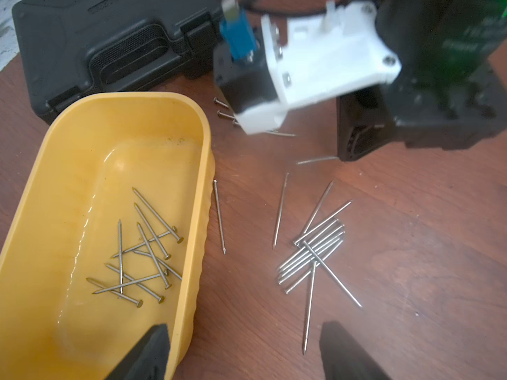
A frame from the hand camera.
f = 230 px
fingertip approach offset of the storage box at (39, 235): 11.1 cm.
the loose nails at (311, 249) lateral side relative to the gripper: Right.
L/R offset from the gripper to the storage box at (39, 235): 18.6 cm left.
fingertip plane to the loose nails at (311, 249): 11.6 cm.
